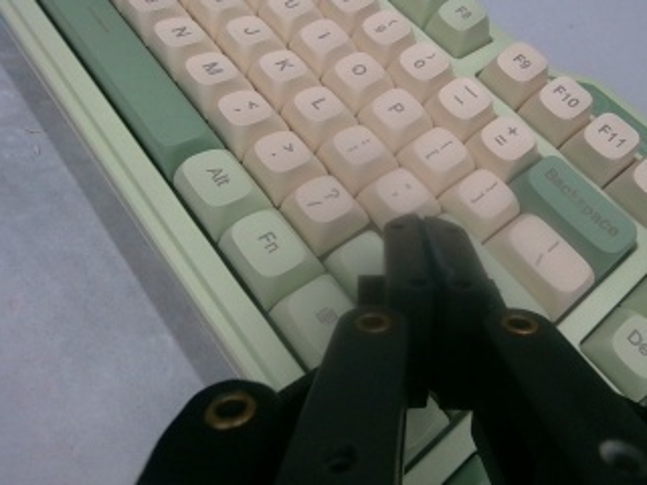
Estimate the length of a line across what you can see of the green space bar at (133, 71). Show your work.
Actual span ≈ 1.7 cm
Opposite edges: (105, 92), (152, 58)
Span in pixels = sqrt((152 - 105)^2 + (92 - 58)^2) = 58 px
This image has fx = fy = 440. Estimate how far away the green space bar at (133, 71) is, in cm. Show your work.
Depth = focal length * actual span / span in pixels = 440 * 1.7 / 58 = 12.9 cm
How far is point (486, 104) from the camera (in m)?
0.14
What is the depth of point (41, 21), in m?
0.14
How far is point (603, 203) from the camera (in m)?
0.12
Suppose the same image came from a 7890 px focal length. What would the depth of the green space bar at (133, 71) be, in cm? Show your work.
Depth = focal length * actual span / span in pixels = 7890 * 1.7 / 58 = 231.3 cm
